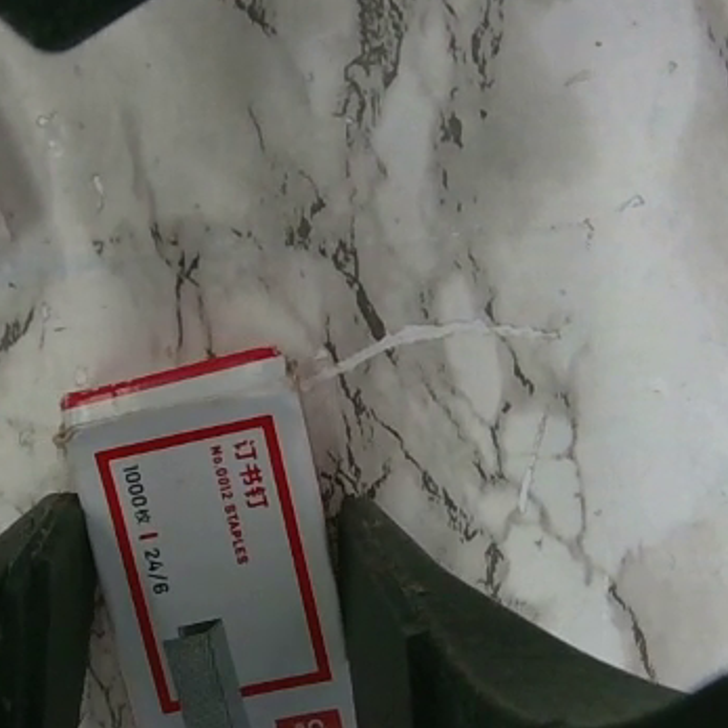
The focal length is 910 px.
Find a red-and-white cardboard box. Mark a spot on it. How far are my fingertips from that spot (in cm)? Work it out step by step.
Where the fingertips would meet: at (214, 513), depth: about 14.9 cm
Red-and-white cardboard box: at (187, 439), depth: about 13.6 cm
Forward = object depth - fingertip depth = 13.6 - 14.9 = -1.3 cm
Right of the fingertips: about -0.3 cm
Down from the fingertips: about -1.3 cm
Total distance = sqrt(forward^2 + right^2 + down^2) = sqrt((-1.3)^2 + (-0.3)^2 + (-1.3)^2) = 1.9 cm
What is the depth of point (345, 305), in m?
0.149
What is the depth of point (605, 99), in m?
0.144
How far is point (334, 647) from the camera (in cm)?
14.0
